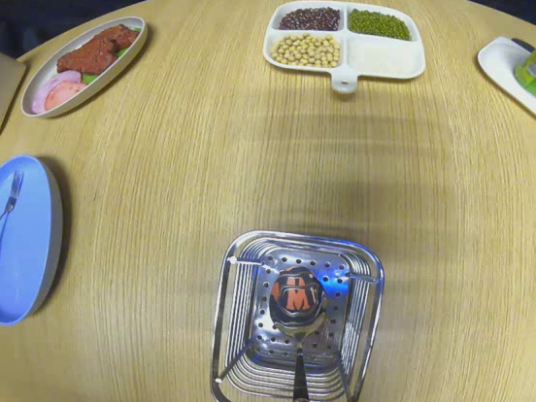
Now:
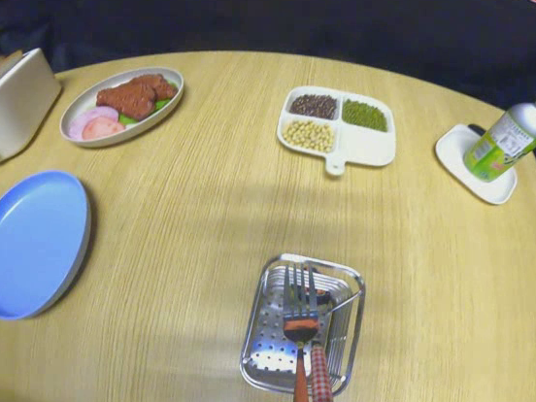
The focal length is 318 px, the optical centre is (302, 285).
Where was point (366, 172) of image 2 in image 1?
[389, 87]
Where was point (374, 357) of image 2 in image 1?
[407, 332]
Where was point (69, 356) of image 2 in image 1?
[70, 346]
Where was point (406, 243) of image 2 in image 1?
[449, 177]
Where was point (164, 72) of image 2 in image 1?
[125, 21]
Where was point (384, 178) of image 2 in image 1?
[414, 94]
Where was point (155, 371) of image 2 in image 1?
[154, 357]
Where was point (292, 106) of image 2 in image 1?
[282, 22]
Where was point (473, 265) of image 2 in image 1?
[535, 207]
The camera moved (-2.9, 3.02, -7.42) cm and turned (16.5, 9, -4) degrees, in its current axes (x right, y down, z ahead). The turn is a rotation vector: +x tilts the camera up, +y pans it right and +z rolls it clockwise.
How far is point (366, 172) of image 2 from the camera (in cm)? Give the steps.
Match in image 1: (389, 87)
Lens distortion: too large to triangulate
Estimated depth: about 35.4 cm
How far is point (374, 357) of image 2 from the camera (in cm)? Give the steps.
Match in image 1: (407, 332)
Lens distortion: too large to triangulate
Estimated depth: about 29.1 cm
